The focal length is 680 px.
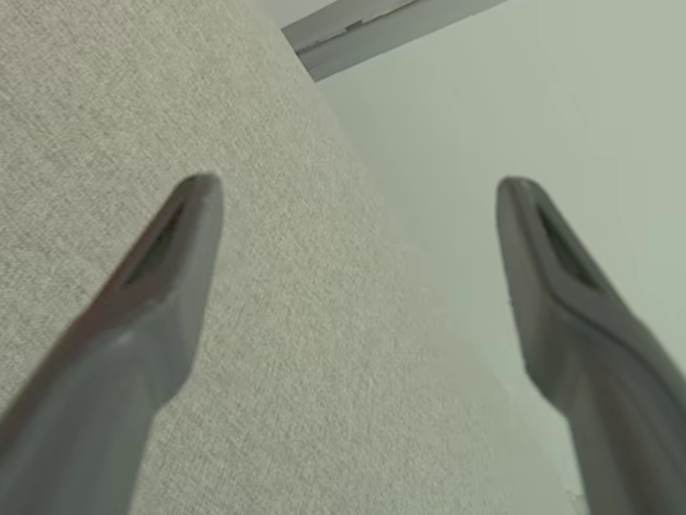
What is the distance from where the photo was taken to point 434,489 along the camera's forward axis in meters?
0.396

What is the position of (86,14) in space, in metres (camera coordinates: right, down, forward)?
(-0.096, -0.090, 0.243)

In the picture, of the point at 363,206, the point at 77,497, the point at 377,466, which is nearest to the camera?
the point at 77,497

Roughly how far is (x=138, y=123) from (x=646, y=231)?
2.530ft

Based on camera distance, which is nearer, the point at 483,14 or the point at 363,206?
the point at 363,206

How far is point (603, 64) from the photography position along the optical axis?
71.7cm

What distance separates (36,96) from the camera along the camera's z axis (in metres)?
0.212

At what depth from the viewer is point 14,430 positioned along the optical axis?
66 mm

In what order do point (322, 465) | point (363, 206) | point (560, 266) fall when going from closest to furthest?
point (560, 266) → point (322, 465) → point (363, 206)

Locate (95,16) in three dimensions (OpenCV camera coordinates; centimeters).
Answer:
(-9.4, -9.1, 24.6)

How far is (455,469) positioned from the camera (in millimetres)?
437

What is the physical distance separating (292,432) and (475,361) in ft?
0.968

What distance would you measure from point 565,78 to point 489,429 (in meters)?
0.408

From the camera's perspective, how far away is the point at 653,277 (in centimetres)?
92.2

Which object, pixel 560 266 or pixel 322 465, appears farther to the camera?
pixel 322 465

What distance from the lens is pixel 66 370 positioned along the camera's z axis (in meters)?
0.071

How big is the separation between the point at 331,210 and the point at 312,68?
41.8 centimetres

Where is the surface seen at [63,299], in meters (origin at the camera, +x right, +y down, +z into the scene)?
(-0.083, 0.012, 0.204)

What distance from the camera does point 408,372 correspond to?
0.412m

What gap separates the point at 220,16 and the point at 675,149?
63.2 centimetres

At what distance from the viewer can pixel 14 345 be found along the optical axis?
0.616ft

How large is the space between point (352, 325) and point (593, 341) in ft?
0.946

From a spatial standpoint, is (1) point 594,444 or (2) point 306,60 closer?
(1) point 594,444
